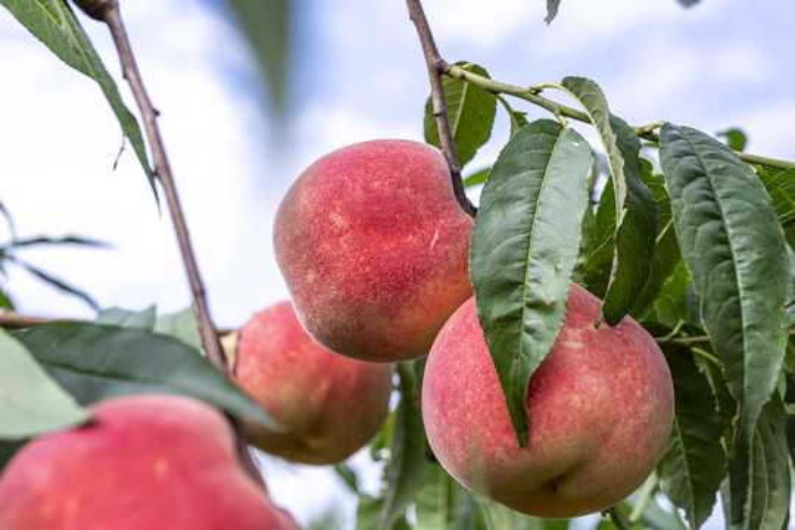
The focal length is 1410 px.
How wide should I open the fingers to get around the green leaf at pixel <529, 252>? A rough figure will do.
About 32 mm

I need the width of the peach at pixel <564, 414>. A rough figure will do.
About 79 mm

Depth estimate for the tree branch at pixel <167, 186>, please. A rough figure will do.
About 386 mm

